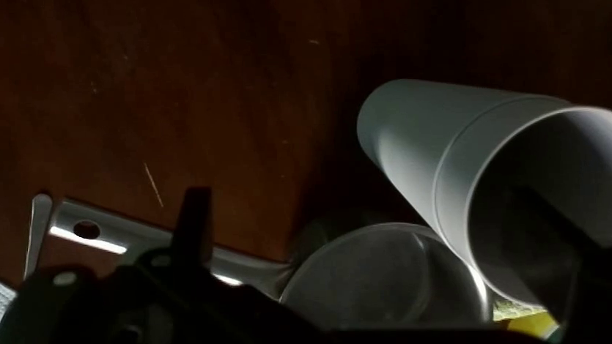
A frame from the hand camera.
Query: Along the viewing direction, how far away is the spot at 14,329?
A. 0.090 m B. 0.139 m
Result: A
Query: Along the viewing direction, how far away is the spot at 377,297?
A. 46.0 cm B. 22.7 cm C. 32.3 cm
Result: A
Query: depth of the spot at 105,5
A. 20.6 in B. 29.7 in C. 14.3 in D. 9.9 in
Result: C
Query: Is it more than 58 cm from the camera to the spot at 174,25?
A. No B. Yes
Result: A
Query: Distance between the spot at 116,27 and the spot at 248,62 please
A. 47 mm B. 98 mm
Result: B
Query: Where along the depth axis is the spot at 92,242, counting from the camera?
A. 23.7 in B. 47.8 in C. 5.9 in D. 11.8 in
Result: D
